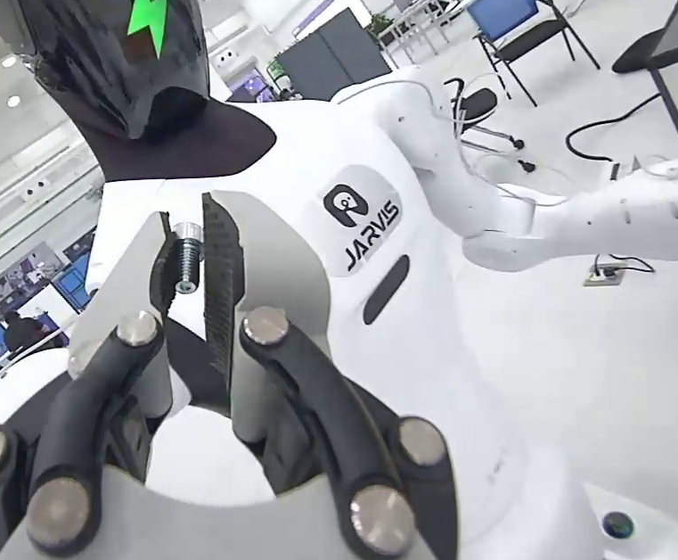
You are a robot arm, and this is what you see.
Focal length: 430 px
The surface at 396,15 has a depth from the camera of 542 centimeters.
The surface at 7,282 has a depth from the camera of 455 centimeters.
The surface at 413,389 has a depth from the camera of 39 centimeters.
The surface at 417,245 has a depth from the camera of 38 centimeters.
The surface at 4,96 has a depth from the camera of 395 centimeters.
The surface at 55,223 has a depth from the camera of 481 centimeters.
